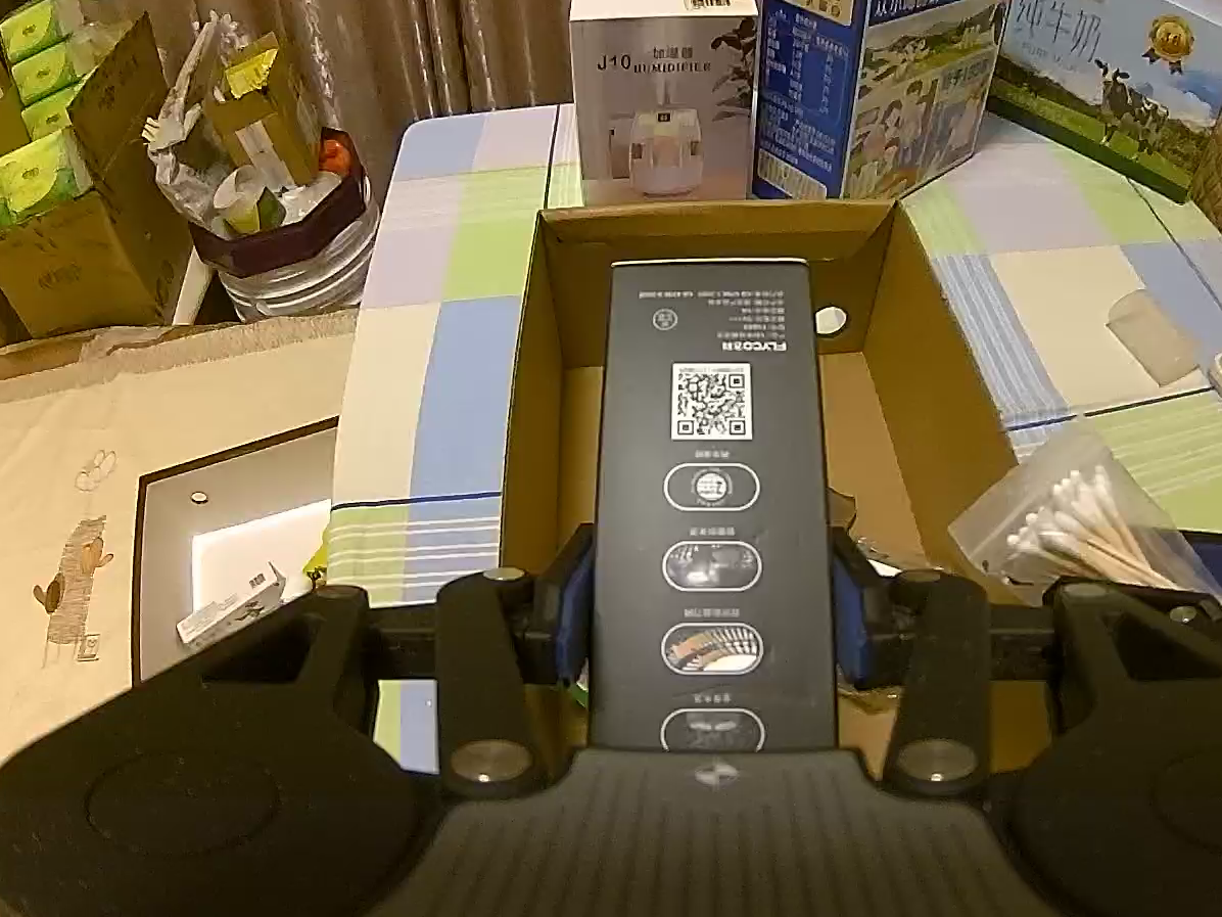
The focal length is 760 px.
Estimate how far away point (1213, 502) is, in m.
0.439
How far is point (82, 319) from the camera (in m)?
0.870
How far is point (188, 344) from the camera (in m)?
0.868
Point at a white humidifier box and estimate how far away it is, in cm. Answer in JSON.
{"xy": [664, 145], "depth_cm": 57.1}
